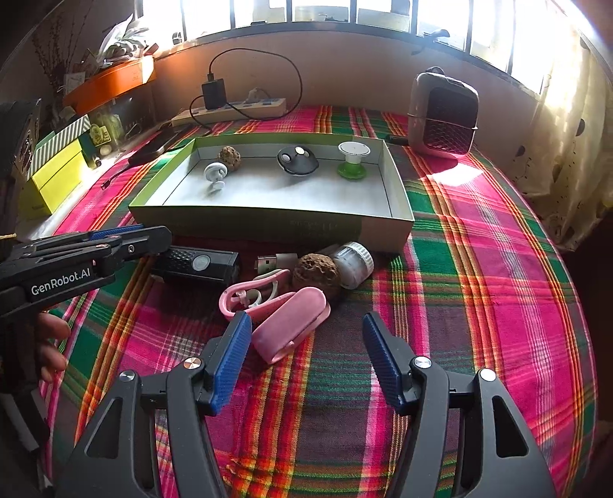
Which is nearer to us in this shot, point 367,382 or point 473,284? Point 367,382 is closer to the camera.
Which is nearer to us in this shot, point 447,145 or point 392,206? Point 392,206 is closer to the camera.
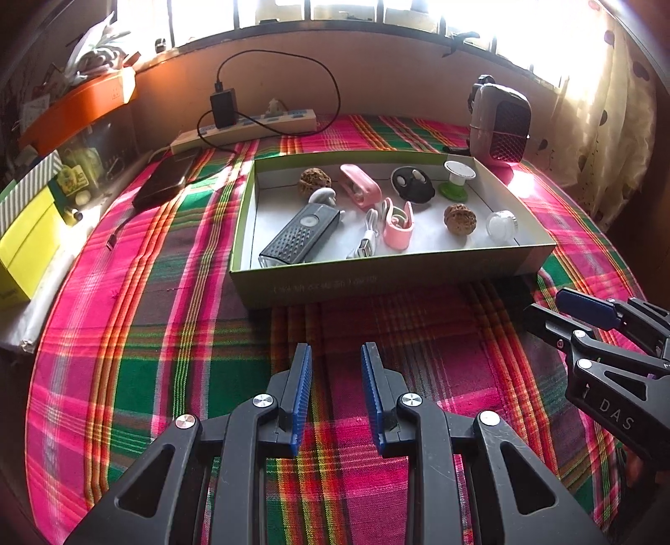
Which is nearer to us in this shot, point 370,202 or point 518,294? Point 518,294 is closer to the camera.
Which is nearer to us in this shot, point 550,270 or point 328,285? Point 328,285 is closer to the camera.
